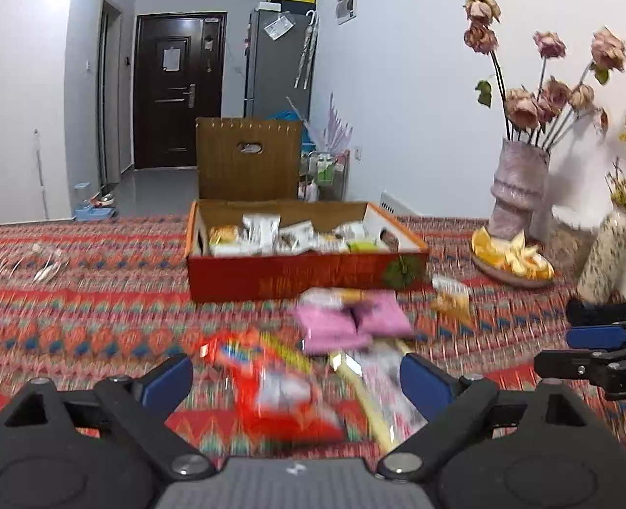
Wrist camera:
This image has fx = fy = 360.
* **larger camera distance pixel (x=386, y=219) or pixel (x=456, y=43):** pixel (x=456, y=43)
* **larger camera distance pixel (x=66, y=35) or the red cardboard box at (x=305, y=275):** pixel (x=66, y=35)
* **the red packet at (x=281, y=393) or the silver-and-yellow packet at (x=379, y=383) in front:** red packet
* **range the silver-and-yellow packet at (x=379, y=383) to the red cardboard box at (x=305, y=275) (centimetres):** 17.2
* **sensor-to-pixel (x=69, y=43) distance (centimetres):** 188.3
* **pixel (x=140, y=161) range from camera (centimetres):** 421.7
